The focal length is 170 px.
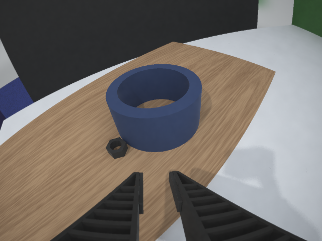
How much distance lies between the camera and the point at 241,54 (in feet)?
1.09

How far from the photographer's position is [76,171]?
15.6cm

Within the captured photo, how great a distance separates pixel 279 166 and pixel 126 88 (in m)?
0.19

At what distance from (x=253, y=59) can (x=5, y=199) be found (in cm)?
49.6

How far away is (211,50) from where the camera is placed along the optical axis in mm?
357

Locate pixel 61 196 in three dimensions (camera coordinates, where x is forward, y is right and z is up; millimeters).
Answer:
(134, -99, -78)

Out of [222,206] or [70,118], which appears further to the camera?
[70,118]

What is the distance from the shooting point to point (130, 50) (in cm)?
62.5

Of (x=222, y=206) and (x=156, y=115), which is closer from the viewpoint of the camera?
(x=222, y=206)

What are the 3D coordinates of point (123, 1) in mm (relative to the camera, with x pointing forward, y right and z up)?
(489, -126, 436)

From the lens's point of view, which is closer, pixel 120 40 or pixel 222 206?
pixel 222 206

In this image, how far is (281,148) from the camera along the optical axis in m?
0.15

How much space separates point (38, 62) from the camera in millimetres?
448

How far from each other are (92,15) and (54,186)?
0.56 m

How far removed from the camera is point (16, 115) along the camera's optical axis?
25.6 centimetres

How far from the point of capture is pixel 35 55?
16.93 inches

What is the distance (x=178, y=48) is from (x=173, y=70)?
0.697 feet
